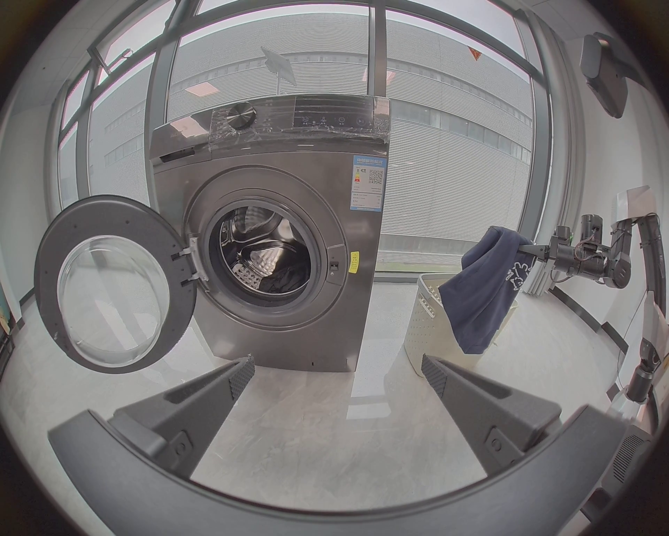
How far does the camera sit from the spot at (411, 250), in cm? Use a full sentence. The photo places the spot at (411, 250) at a depth of 126.5 cm.
Which is the more faraway one, the spot at (306, 143) or the spot at (310, 288)? Use a full sentence. Between the spot at (306, 143) and the spot at (310, 288), the more distant from the lens is the spot at (310, 288).
How far off is the spot at (394, 228) from whoever took this picture, in cm? Use a full sentence. The photo places the spot at (394, 228) at a depth of 119.1 cm.
